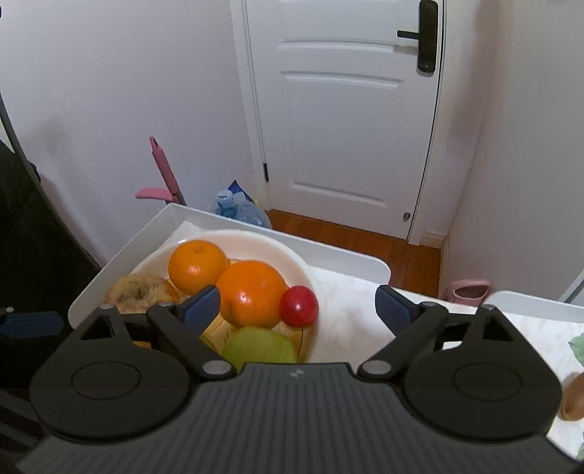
**For this image, is point column 495, row 182 less than 950 millimeters away from the camera?
[1] Yes [2] No**
1

**For this image, is point column 265, row 178 less than 700 millimeters away from the camera?
[1] No [2] Yes**
1

**For this image, is point column 195, row 367 less than 41 millimeters away from the camera?
[1] Yes [2] No**
2

